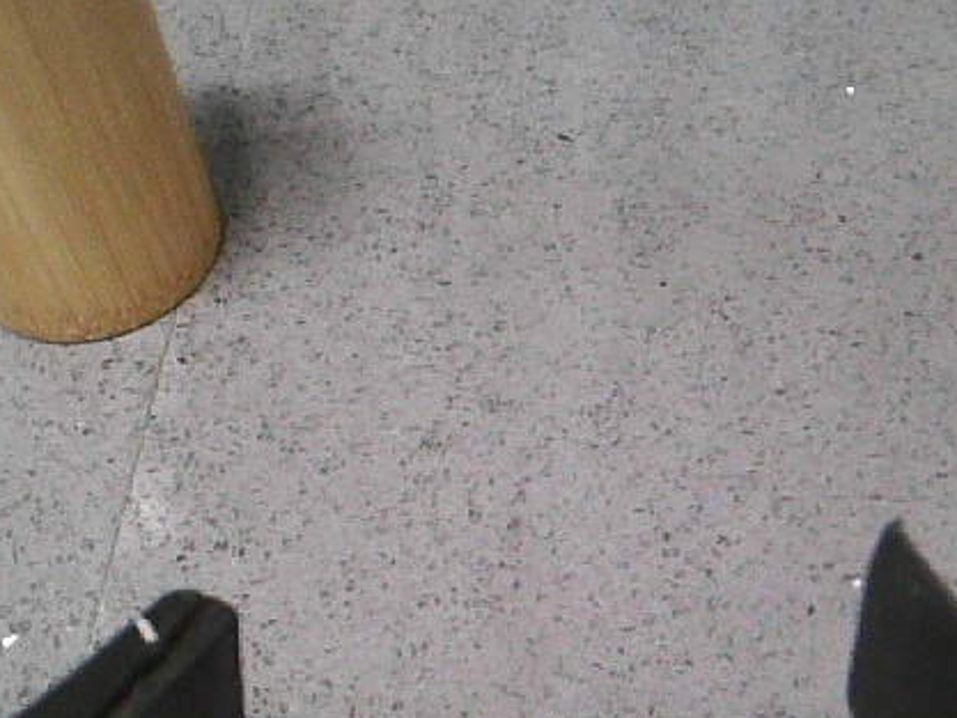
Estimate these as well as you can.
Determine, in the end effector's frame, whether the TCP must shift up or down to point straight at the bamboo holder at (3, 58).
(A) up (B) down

A

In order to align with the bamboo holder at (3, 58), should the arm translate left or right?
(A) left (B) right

A

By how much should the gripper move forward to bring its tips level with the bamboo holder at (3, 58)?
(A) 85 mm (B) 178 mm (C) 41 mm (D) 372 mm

B

